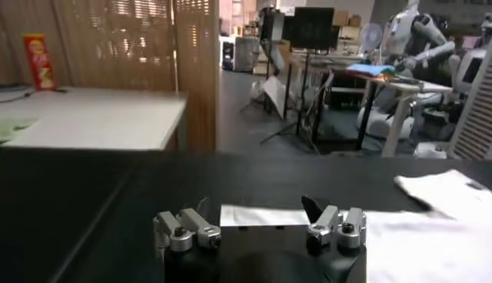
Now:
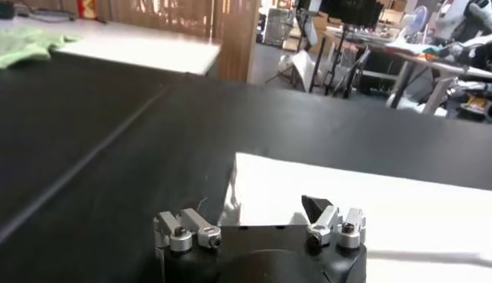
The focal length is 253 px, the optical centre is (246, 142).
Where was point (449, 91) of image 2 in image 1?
[411, 104]
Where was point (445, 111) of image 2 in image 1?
[412, 119]
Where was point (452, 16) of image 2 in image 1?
[401, 34]
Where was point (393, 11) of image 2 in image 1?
[350, 28]
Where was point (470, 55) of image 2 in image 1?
[424, 66]
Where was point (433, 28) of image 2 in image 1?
[387, 45]
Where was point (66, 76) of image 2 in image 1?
[13, 184]
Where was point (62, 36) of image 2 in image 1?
[12, 127]
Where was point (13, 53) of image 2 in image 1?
out of view
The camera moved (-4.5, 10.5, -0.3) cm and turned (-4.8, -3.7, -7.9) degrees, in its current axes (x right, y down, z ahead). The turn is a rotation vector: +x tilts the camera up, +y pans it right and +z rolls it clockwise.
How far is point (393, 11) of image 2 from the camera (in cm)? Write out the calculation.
Match in image 1: (350, 28)
Lens distortion: small
With the camera's turn undone = (350, 28) rotated by (4.8, 3.7, 7.9) degrees = (392, 15)
Shift in y = 15 - 11 = 4 px, too small to triangulate
Depth: about 590.0 cm
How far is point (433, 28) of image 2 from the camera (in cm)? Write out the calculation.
Match in image 1: (387, 45)
Lens distortion: small
With the camera's turn undone = (387, 45) rotated by (4.8, 3.7, 7.9) degrees = (429, 39)
Shift in y = 39 - 28 = 11 px
Pixels from centre = 39 - 142 = -103 px
Depth = (focal length * move down - pixels from centre * move ahead) / shift = (253 * 10.5 - (-103) * (-0.3)) / 11 = (2656.5 - 30.9) / 11 = 2625.6 / 11 = 238.7 cm
